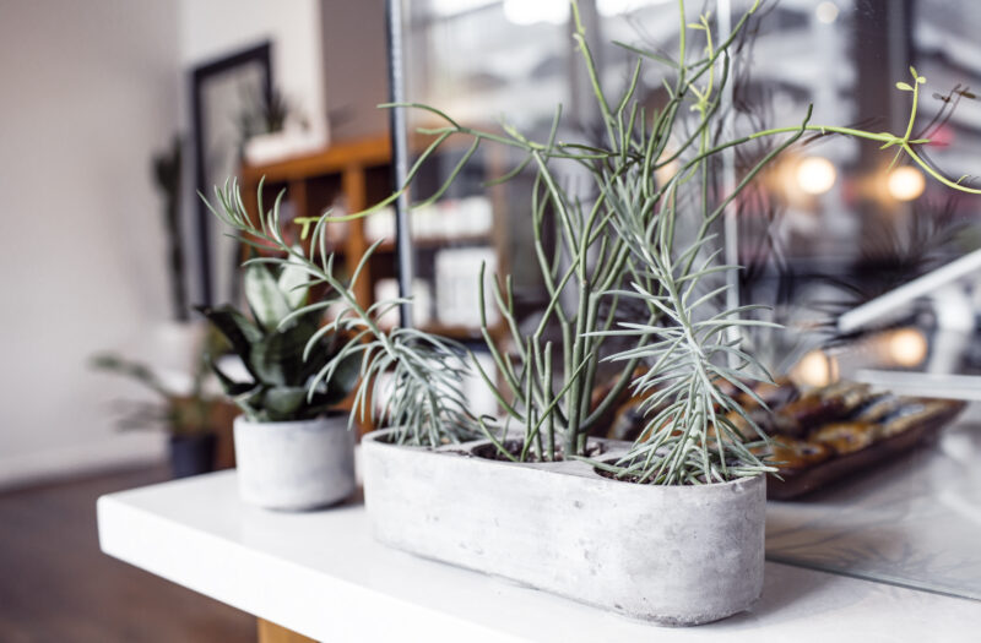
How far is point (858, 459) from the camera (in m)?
0.752
